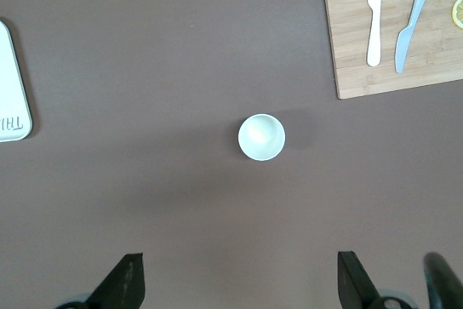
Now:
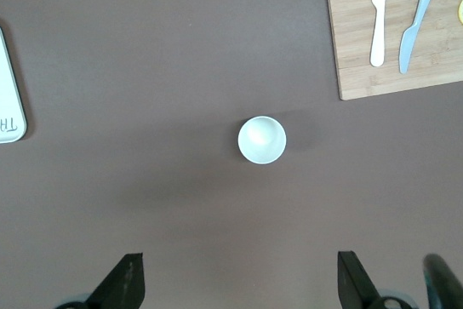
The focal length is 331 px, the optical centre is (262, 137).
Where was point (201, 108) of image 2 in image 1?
[202, 107]
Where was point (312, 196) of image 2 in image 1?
[311, 193]
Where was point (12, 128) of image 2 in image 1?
[18, 126]
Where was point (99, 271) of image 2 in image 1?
[101, 267]
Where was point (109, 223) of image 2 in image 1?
[112, 220]
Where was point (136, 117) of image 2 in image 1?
[139, 115]
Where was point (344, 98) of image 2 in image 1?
[341, 97]
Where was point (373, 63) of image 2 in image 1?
[369, 63]
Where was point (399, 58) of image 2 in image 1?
[395, 58]
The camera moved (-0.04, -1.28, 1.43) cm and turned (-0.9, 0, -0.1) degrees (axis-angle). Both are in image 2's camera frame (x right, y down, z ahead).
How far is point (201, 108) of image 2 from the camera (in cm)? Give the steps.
In image 1: (202, 107)
Lens distortion: small
Without the rotation = (202, 107) rotated by (0.9, 0, 0.1) degrees = (202, 102)
Shift in y = 102 - 108 = -6 px, too small to triangulate
Depth by eye ≈ 59.3 cm
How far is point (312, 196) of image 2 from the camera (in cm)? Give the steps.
In image 1: (311, 193)
Lens distortion: small
Without the rotation = (311, 193) rotated by (0.9, 0, 0.1) degrees = (311, 188)
Shift in y = 188 - 196 = -8 px, too small to triangulate
Depth by eye ≈ 62.7 cm
